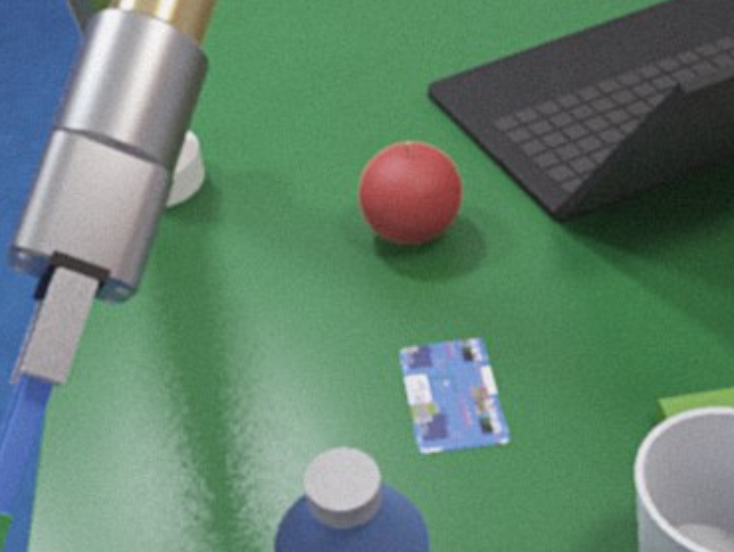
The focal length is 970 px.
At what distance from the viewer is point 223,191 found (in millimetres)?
783

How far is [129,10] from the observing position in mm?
406

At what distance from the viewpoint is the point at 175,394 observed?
2.059 ft

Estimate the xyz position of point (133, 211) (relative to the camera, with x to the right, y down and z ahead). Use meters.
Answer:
(-0.095, -0.026, 0.390)

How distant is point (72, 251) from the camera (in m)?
0.378

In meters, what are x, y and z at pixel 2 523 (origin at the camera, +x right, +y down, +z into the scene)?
(-0.133, 0.090, 0.339)

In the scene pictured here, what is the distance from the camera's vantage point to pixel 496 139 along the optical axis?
30.92 inches

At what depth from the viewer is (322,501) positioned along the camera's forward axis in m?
0.374

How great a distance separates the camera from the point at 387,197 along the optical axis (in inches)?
26.64

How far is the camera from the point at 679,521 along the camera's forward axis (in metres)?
0.529

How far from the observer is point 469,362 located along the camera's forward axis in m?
0.631
